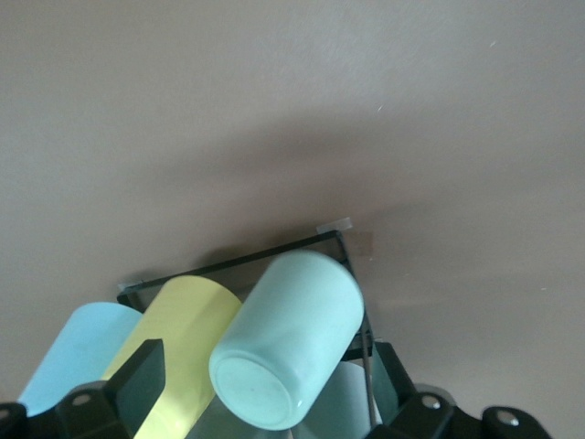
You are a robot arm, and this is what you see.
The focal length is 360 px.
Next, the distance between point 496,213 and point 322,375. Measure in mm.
Just about 207 millimeters.

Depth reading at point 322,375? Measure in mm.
Estimated at 196 millimeters.

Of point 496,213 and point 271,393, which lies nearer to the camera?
It looks like point 271,393 is nearer.

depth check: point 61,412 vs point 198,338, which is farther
Point 198,338 lies farther out.

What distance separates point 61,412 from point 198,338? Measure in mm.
122 millimeters

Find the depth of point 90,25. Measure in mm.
The camera is 273 millimeters from point 90,25.

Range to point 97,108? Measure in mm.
It's about 296 millimeters away.

